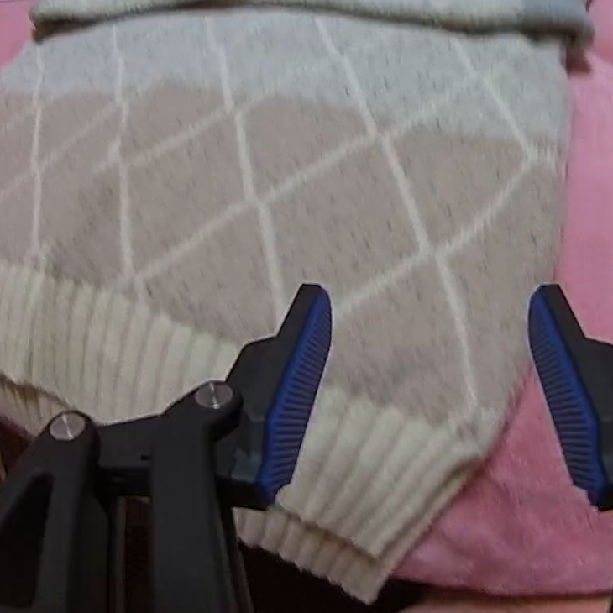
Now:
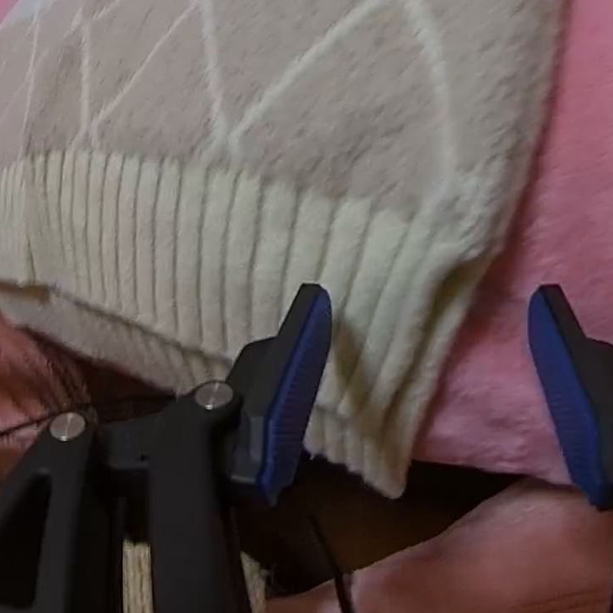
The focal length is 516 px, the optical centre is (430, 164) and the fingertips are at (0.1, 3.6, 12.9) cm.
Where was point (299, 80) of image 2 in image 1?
[357, 311]
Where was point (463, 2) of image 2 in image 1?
[485, 282]
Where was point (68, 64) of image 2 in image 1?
[105, 202]
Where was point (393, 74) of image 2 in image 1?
[430, 324]
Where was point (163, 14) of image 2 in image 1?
[211, 193]
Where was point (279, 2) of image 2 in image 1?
[335, 235]
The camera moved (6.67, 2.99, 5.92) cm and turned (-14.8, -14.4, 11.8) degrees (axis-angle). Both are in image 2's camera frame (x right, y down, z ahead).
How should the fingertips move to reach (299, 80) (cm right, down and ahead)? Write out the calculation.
Same point in image 1: (357, 311)
Lens distortion: small
With the camera's turn undone = (357, 311) rotated by (14.8, 14.4, -11.8) degrees = (505, 172)
Parallax in x = 505 - 299 = 206 px
Pixels from centre = 505 - 430 = 75 px
Depth = (focal length * move right - pixels from centre * move ahead) / parallax = (516 * 6.67 - 75 * 5.92) / 206 = (3441.72 - 444) / 206 = 2997.72 / 206 = 14.6 cm
Right of the camera ~ -3.8 cm
Down from the camera ~ -2.5 cm
Offset = (right, down, depth) - fingertips = (-3.8, -2.5, 14.6) - (0.1, 3.6, 12.9) = (-3.9, -6.1, 1.7) cm
Is that point where the fingertips would close? no
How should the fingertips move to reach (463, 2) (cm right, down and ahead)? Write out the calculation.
Same point in image 1: (485, 282)
Lens distortion: small
With the camera's turn undone = (485, 282) rotated by (14.8, 14.4, -11.8) degrees = (630, 122)
Parallax in x = 630 - 463 = 167 px
Pixels from centre = 630 - 430 = 200 px
Depth = (focal length * move right - pixels from centre * move ahead) / parallax = (516 * 6.67 - 200 * 5.92) / 167 = (3441.72 - 1184) / 167 = 2257.72 / 167 = 13.5 cm
Right of the camera ~ 0.9 cm
Down from the camera ~ -4.4 cm
Offset = (right, down, depth) - fingertips = (0.9, -4.4, 13.5) - (0.1, 3.6, 12.9) = (0.8, -8.0, 0.6) cm
Is that point where the fingertips would close? no
